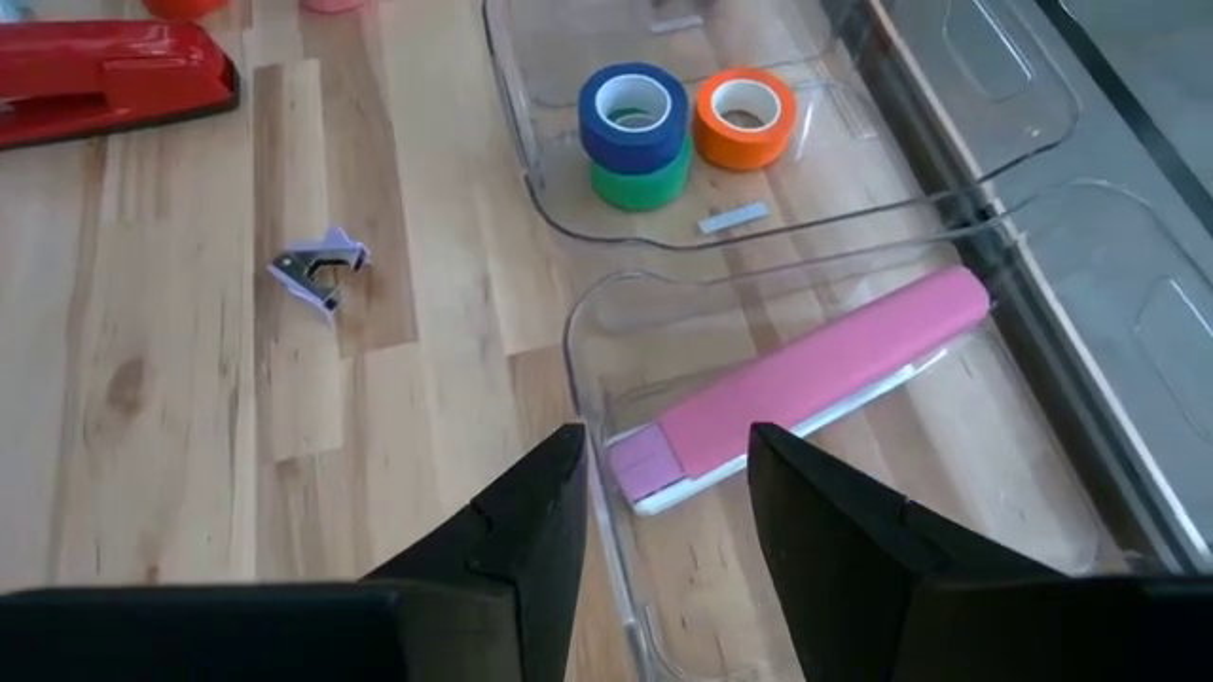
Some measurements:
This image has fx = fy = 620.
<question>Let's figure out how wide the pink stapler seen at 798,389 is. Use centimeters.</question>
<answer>3.6</answer>
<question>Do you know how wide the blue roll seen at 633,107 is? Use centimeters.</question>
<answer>6.0</answer>
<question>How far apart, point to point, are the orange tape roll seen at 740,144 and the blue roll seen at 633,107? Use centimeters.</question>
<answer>6.7</answer>
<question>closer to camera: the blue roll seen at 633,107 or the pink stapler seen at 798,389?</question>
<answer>pink stapler</answer>
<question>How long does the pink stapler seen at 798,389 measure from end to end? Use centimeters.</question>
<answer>17.6</answer>
